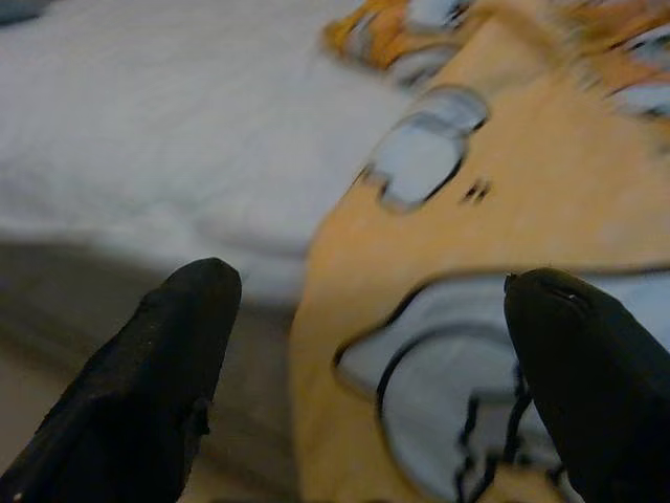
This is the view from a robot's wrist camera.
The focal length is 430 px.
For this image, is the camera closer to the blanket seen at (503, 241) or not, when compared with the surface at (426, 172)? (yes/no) yes
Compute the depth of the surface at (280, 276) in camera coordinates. 33.4 centimetres
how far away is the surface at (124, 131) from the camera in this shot 49.7 centimetres
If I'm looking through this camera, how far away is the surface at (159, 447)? 6.4 centimetres
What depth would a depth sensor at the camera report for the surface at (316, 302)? 29.7 centimetres
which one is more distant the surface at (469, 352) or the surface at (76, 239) the surface at (76, 239)
